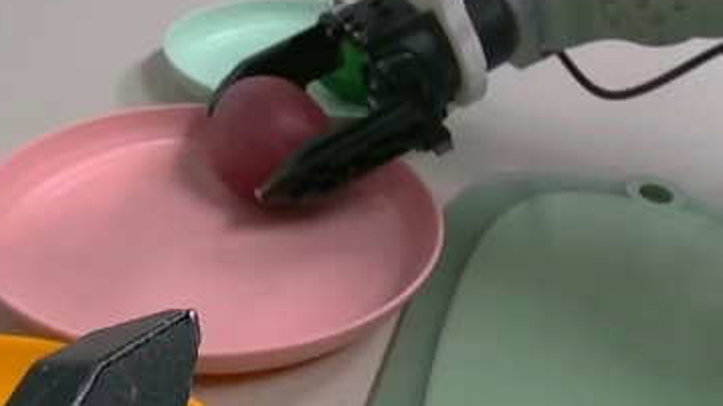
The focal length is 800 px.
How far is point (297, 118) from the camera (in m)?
0.355
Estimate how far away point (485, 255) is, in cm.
35.6
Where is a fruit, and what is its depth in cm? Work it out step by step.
Pixel: (263, 120)
Edges: (213, 172), (299, 87)
Apparent span = sqrt((299 - 213)^2 + (172 - 87)^2) = 121 px
Actual span ≈ 5.5 cm
Distance from the camera = focal length * actual span / apparent span = 800 * 5.5 / 121 = 36.4 cm
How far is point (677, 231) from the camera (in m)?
0.397
